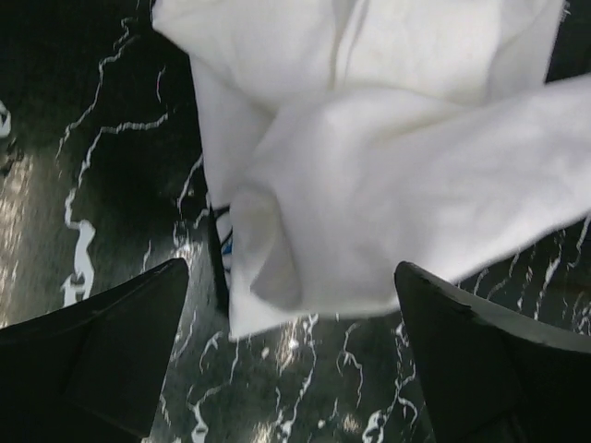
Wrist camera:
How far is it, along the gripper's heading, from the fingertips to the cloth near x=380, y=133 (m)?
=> 0.073 m
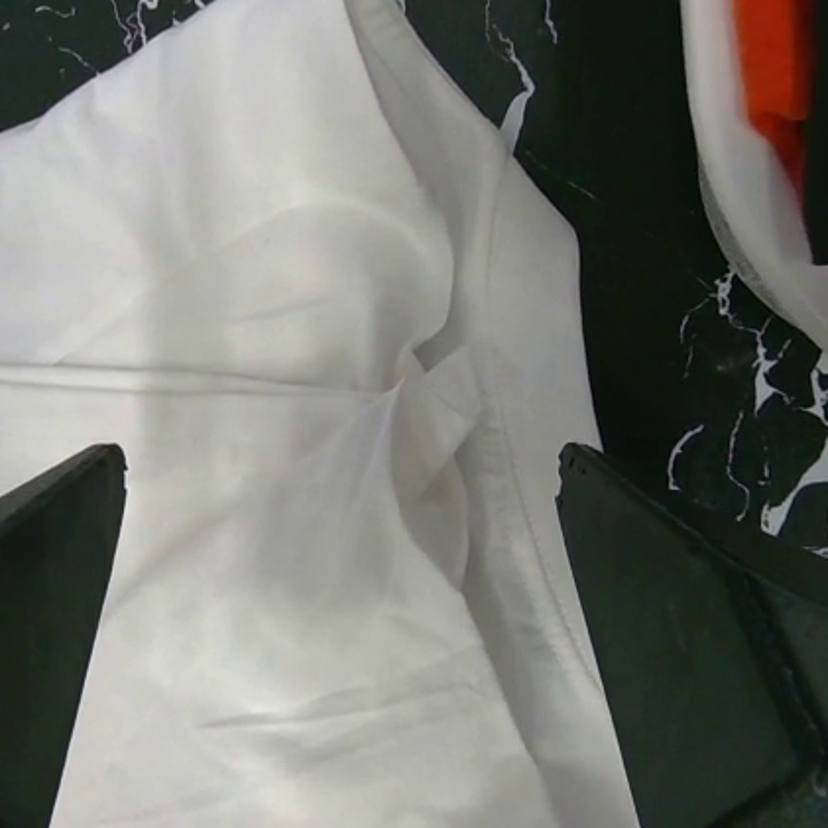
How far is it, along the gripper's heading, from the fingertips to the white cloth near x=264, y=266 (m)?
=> 0.080 m
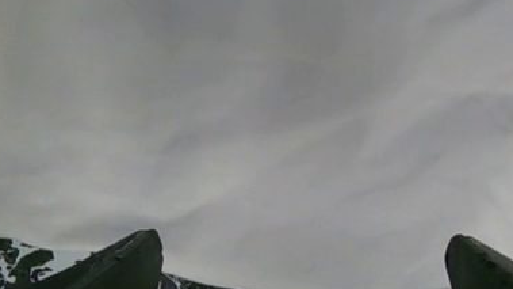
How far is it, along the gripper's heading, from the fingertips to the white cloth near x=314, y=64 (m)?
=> 0.068 m
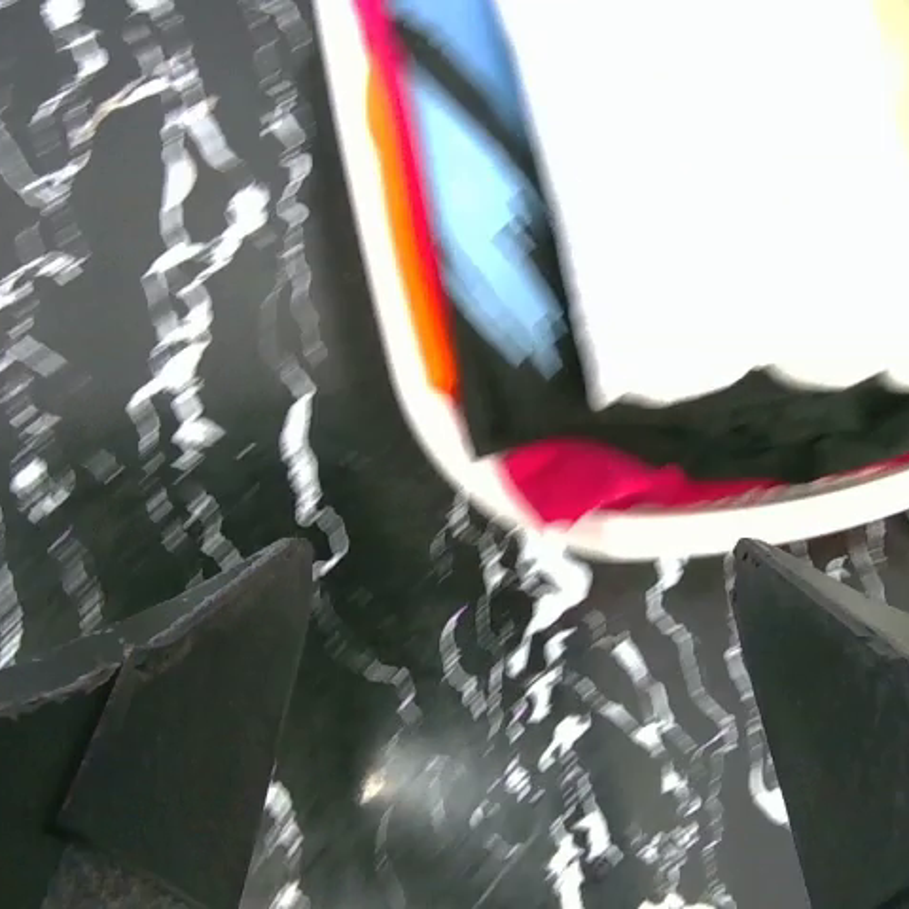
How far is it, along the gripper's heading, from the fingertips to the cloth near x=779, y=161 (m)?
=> 0.130 m
